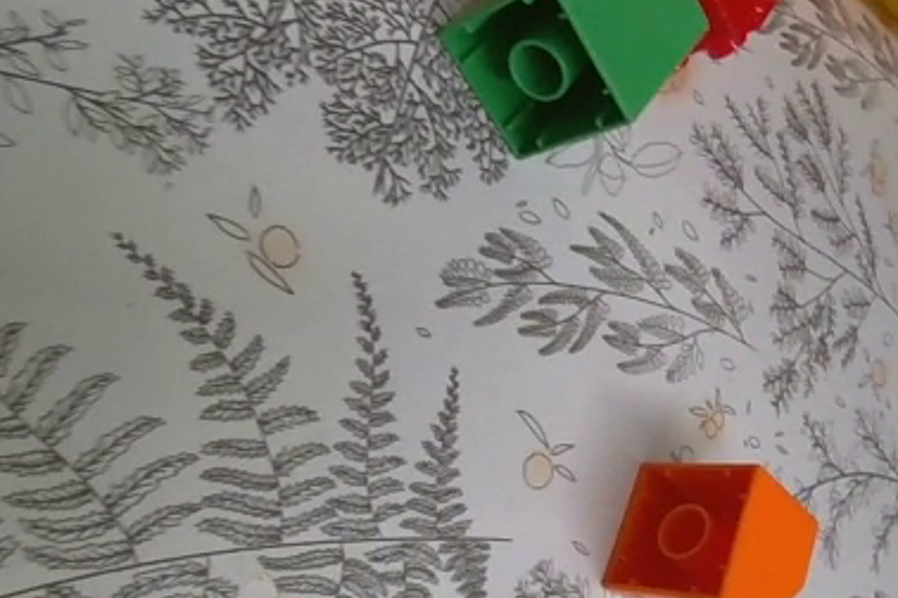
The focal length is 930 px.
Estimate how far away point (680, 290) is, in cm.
23.4
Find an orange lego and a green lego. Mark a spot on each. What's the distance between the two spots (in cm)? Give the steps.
Orange lego: at (711, 532), depth: about 19.5 cm
Green lego: at (578, 34), depth: about 16.6 cm
Difference across the image: about 10.0 cm
Depth difference = 19.5 - 16.6 = 2.9 cm
Distance = sqrt(difference across the image^2 + depth difference^2) = sqrt(10.0^2 + 2.9^2) = 10.4 cm
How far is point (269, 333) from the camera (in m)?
0.157
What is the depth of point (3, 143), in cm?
13.1
